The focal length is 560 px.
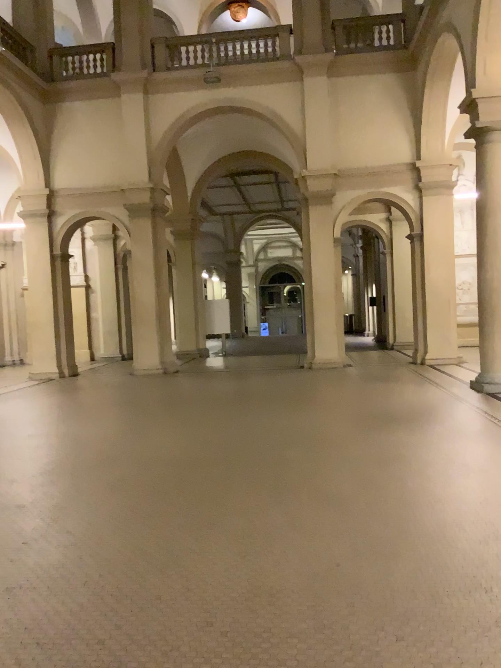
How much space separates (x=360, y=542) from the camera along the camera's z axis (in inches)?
133

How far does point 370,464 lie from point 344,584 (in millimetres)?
2106

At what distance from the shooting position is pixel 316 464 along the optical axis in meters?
5.00

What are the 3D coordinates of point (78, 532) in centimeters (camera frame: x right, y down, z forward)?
(-115, 138, 373)

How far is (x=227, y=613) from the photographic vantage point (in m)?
2.67

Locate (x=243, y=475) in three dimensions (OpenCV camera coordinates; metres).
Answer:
(-0.06, 1.29, 4.82)

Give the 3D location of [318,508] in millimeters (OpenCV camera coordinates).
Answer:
(494, 1304, 3975)

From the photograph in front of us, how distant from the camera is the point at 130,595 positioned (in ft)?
9.46

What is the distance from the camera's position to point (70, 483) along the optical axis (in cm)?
477

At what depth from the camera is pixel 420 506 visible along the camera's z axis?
3.94 meters

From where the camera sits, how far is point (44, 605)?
2.82 meters

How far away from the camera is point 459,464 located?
480 centimetres

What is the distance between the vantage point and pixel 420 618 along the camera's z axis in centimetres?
257

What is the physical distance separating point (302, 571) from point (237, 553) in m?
0.45
